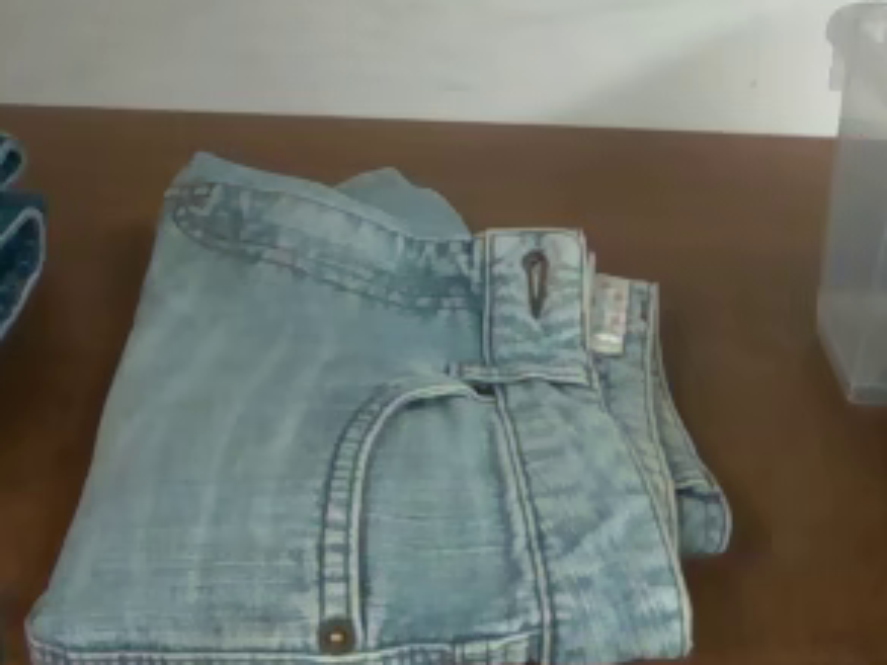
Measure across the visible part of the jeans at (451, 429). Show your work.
True span ≈ 19.4 cm
Endpoints: (101, 429), (684, 429)
Apparent span = 684 - 101 = 583 px
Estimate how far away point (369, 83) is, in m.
0.629
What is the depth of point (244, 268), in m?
0.388
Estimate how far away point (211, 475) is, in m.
0.289
